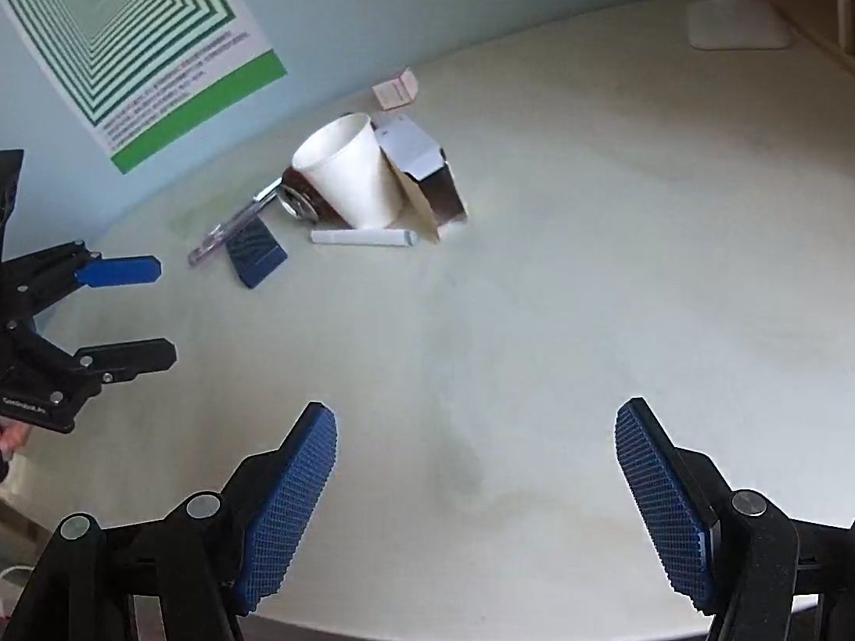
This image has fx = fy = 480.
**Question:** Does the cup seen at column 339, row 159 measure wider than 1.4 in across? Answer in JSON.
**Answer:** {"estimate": true}

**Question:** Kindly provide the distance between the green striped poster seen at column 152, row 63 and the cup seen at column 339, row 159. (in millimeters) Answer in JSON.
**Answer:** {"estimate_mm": 606}

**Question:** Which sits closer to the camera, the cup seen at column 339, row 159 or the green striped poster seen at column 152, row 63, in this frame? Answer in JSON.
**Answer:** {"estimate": "cup"}

